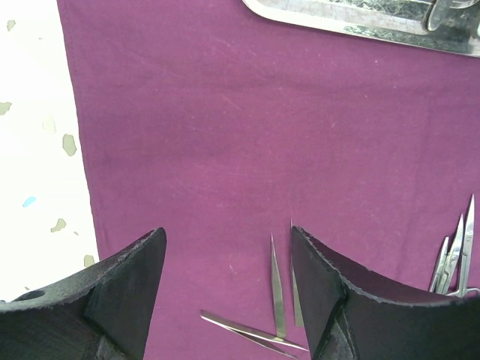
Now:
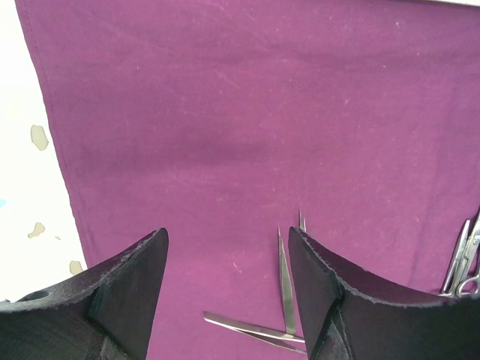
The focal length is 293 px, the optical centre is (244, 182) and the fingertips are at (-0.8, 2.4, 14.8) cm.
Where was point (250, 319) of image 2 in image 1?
[243, 320]
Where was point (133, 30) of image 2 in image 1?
[154, 59]
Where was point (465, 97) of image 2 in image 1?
[438, 125]
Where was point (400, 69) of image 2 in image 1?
[380, 99]
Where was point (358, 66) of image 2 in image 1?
[343, 95]
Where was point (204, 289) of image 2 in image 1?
[202, 288]
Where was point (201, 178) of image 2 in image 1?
[204, 185]
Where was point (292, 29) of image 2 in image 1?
[286, 63]
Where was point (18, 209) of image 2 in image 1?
[45, 206]
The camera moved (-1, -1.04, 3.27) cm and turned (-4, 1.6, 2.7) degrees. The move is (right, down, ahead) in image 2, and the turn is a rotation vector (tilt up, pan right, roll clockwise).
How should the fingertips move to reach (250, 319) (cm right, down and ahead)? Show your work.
In image 1: (243, 320)
Lens distortion: small
Corrected for the turn = (243, 320) rotated by (4, -1.6, -2.7) degrees = (241, 296)
Disparity in y = 296 − 319 = -23 px
Pixels from centre = 296 − 182 = 114 px
Depth = (focal length × move down − pixels from centre × move ahead) ÷ disparity = (293 × (-1.04) − 114 × 3.27) ÷ (-23) = (-304.72 − 372.78) ÷ (-23) = -677.5 ÷ (-23) = 29.5 cm
Right of the camera = (x − centre x) × depth ÷ focal length = (250 − 244) × 29.5 ÷ 293 = 0.6 cm
Down from the camera = (y − centre y) × depth ÷ focal length = (319 − 182) × 29.5 ÷ 293 = 13.8 cm
From the fingertips = (right, down, depth) − fingertips = (0.6, 13.8, 29.5) − (-0.8, 2.4, 14.8) = (1.4, 11.4, 14.7) cm
Would closing now pinch that exact spot? no
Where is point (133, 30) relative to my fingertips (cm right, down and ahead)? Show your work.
In image 1: (154, 59)
Lens distortion: small
Corrected for the turn = (154, 59) rotated by (4, -1.6, -2.7) degrees = (135, 38)
Disparity in y = 38 − 30 = 8 px, too small to triangulate
Estimated depth ≈ 19.5 cm
Right of the camera = (x − centre x) × depth ÷ focal length = (133 − 244) × 19.5 ÷ 293 = -7.4 cm
Down from the camera = (y − centre y) × depth ÷ focal length = (30 − 182) × 19.5 ÷ 293 = -10.1 cm
From the fingertips = (right, down, depth) − fingertips = (-7.4, -10.1, 19.5) − (-0.8, 2.4, 14.8) = (-6.6, -12.5, 4.7) cm
Would closing now pinch that exact spot? no
